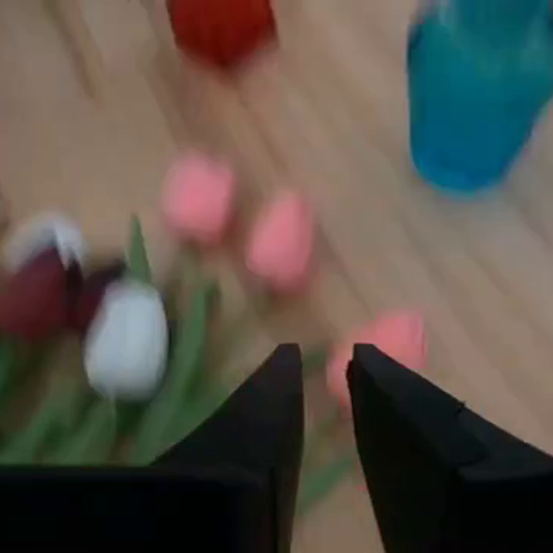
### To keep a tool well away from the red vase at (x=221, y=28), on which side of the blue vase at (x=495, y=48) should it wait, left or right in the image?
right

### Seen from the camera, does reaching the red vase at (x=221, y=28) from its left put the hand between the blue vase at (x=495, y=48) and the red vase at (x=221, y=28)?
no

